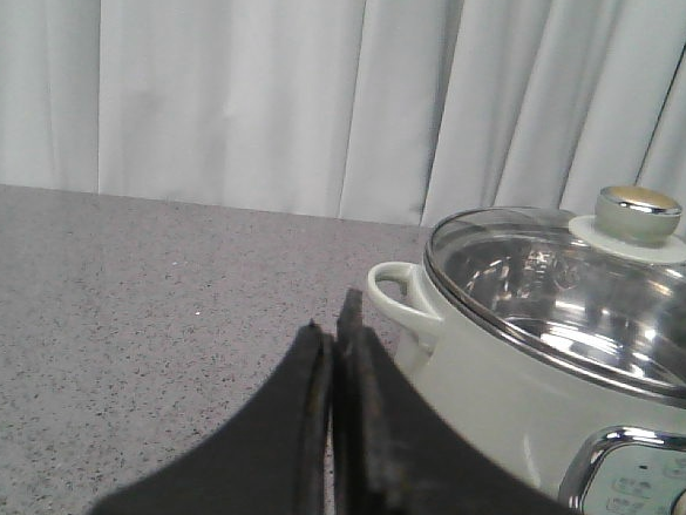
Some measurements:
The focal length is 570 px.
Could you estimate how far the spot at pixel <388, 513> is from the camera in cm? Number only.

6.2

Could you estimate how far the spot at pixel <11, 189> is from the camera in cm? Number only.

75.3

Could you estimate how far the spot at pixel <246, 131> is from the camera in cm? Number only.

74.1

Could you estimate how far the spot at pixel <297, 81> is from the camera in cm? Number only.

71.2

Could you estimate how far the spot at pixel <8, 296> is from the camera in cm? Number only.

52.2

